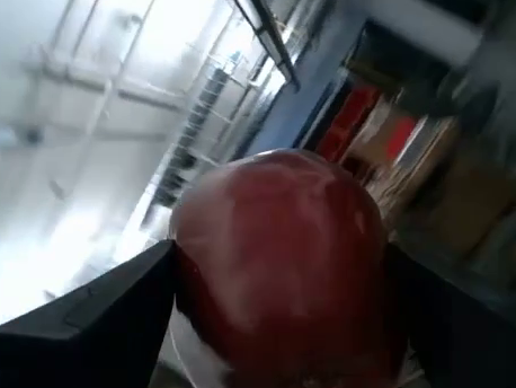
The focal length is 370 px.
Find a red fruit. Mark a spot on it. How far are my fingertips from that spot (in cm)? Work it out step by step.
Where the fingertips would meet: at (290, 260), depth ≈ 11.0 cm
Red fruit: at (284, 301), depth ≈ 8.4 cm
Ahead = object depth - fingertip depth = 8.4 - 11.0 = -2.6 cm
Right of the fingertips ≈ -0.4 cm
Down from the fingertips ≈ 0.5 cm
Total distance = sqrt(ahead^2 + right^2 + down^2) = sqrt((-2.6)^2 + (-0.4)^2 + 0.5^2) = 2.7 cm
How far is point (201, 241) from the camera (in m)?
0.094
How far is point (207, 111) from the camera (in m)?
3.640
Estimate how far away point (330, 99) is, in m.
4.371
